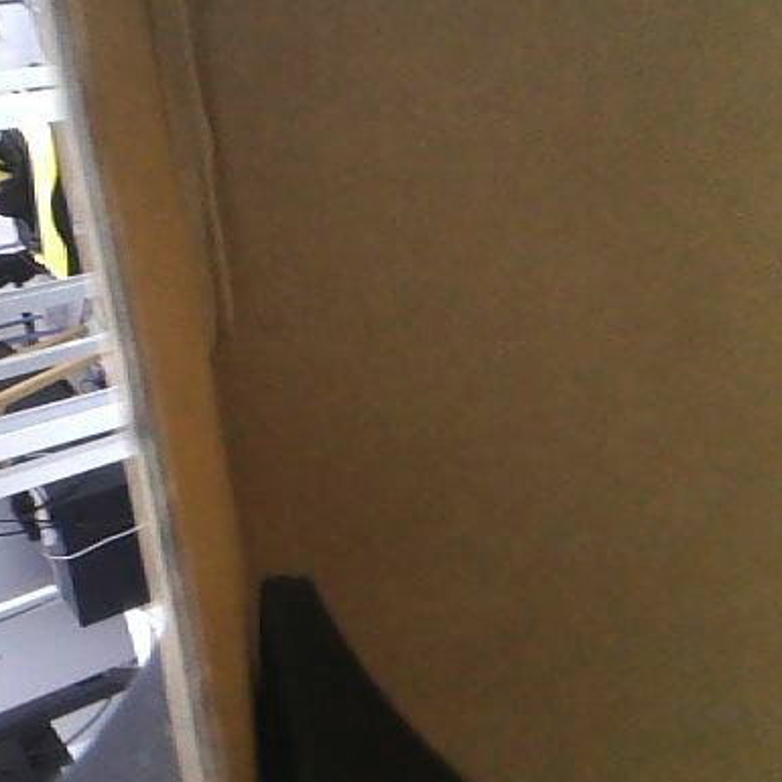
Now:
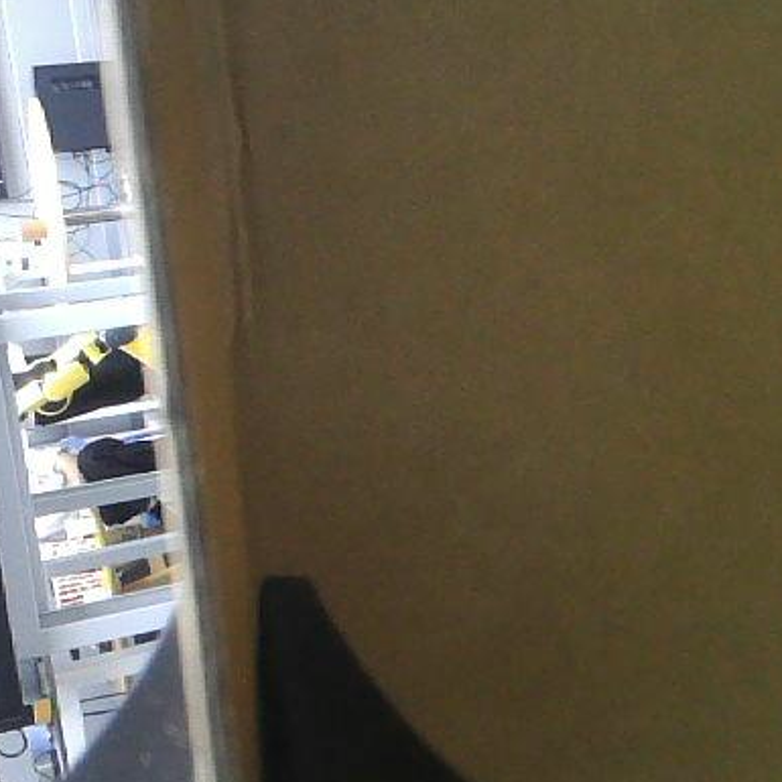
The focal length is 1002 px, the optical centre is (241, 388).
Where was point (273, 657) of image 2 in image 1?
on the gripper
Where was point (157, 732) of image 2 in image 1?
on the gripper
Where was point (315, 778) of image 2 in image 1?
on the gripper
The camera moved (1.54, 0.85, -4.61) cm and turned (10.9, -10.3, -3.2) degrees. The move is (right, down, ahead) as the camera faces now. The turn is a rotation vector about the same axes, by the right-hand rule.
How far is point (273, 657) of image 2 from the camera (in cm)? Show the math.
Match in image 1: it moves with the camera, so can't triangulate
Depth by eye ≈ 9.6 cm
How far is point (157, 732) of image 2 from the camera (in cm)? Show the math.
Match in image 1: it moves with the camera, so can't triangulate
Depth by eye ≈ 8.3 cm
